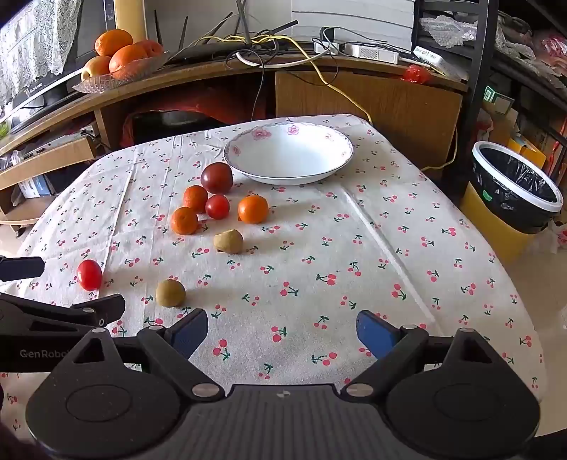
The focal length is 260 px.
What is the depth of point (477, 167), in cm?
42.5
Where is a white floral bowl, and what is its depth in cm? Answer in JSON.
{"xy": [289, 151], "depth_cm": 38.9}
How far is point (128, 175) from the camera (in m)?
0.377
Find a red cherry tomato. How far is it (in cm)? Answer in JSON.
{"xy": [89, 275], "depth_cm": 21.0}
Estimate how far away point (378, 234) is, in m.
0.270
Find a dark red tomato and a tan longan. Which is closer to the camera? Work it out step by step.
Dark red tomato: pixel (217, 177), depth ~ 31.0 cm
Tan longan: pixel (228, 241), depth ~ 24.6 cm
Depths: 24.6 < 31.0
Closer to the camera: tan longan
